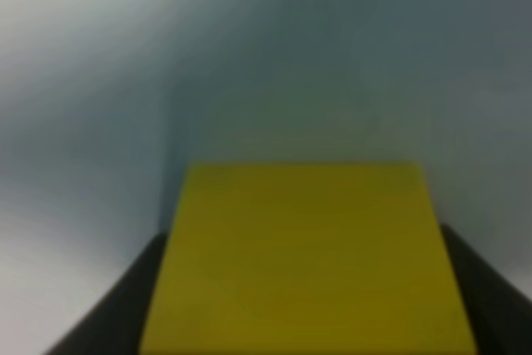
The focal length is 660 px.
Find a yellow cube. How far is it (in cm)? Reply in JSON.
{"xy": [304, 258], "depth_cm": 9.2}
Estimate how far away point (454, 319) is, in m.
0.09
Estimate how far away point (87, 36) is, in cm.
10.6
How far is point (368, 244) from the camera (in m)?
0.10
